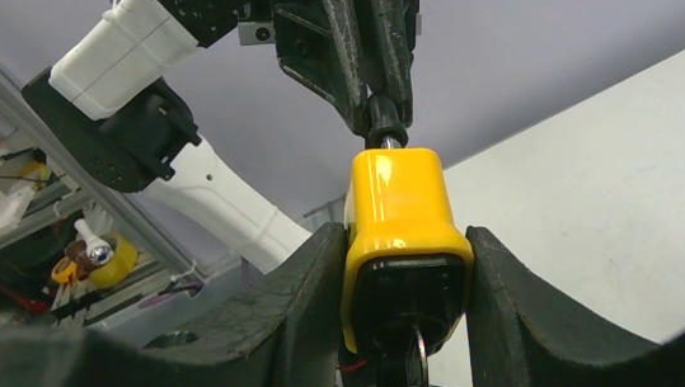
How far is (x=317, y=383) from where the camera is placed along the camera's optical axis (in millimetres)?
103

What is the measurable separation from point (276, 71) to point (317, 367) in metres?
0.715

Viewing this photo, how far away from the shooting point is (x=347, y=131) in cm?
86.0

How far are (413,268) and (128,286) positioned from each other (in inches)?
39.94

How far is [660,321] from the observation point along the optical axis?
0.545 meters

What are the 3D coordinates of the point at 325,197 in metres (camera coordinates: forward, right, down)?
(0.931, -0.024, 0.006)

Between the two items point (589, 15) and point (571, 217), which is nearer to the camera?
point (571, 217)

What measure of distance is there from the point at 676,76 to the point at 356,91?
2.651 ft

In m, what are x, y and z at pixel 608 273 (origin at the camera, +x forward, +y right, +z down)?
(0.612, 0.310, 0.094)

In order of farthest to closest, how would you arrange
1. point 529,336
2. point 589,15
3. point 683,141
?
point 589,15 > point 683,141 > point 529,336

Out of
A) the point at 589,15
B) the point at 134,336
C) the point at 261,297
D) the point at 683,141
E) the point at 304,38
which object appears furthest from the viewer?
the point at 134,336

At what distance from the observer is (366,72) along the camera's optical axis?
0.564ft

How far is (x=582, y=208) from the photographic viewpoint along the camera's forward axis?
0.693 metres

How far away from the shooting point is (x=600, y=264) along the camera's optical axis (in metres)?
0.624

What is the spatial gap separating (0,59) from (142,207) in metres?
0.274

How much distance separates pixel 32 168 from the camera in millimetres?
1413

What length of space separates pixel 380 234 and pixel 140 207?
82.6 cm

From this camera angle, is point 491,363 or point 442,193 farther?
point 442,193

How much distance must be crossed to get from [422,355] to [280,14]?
0.145 meters

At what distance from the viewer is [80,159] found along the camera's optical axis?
0.512 metres

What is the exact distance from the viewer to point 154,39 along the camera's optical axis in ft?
1.272

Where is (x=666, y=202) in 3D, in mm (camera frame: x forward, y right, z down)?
(638, 402, 12)

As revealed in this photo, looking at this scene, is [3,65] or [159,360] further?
[3,65]
